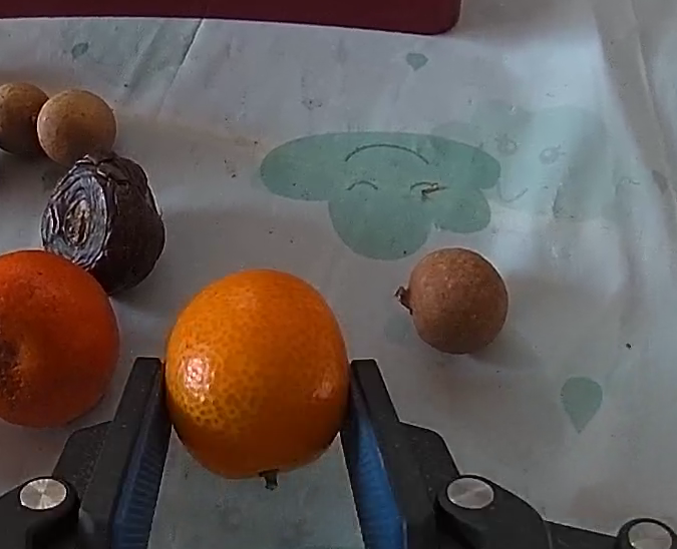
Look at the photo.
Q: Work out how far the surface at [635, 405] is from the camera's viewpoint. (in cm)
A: ~14.6 centimetres
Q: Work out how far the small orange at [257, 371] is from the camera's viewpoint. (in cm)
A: ~10.2 centimetres
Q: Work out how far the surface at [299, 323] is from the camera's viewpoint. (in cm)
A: ~10.8 centimetres
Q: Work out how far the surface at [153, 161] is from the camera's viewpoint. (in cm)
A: ~18.1 centimetres
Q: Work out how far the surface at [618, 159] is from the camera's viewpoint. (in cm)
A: ~18.2 centimetres
